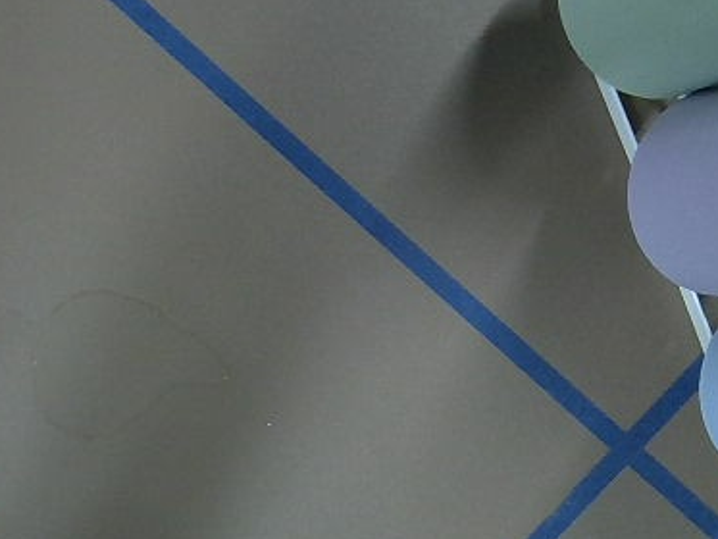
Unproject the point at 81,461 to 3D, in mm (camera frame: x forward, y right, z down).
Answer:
(388, -122, 84)

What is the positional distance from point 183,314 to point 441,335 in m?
0.113

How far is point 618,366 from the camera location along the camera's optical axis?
386 millimetres

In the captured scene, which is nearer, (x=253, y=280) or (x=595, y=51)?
(x=595, y=51)

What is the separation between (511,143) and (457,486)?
0.495 feet

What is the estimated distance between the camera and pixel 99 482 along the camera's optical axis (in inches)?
15.28

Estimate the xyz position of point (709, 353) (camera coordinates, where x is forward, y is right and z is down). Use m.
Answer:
(0.325, 0.128, 0.031)

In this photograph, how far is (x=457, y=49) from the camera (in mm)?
382

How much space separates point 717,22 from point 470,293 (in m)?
0.159

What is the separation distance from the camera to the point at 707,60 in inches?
11.10

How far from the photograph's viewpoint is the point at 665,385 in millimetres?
387

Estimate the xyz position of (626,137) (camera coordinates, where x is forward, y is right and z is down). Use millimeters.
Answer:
(377, 113, -56)

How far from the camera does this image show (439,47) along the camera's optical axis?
15.04 inches

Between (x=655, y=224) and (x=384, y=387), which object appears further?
(x=384, y=387)

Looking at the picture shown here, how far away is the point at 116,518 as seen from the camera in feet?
1.275

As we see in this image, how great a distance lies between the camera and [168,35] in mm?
382

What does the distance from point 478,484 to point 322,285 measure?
110 mm

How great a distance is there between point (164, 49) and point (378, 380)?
17.0 centimetres

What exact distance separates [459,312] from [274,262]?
8.3 cm

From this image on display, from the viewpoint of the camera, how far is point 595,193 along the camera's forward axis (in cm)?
38.4

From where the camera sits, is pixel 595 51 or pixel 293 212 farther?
pixel 293 212
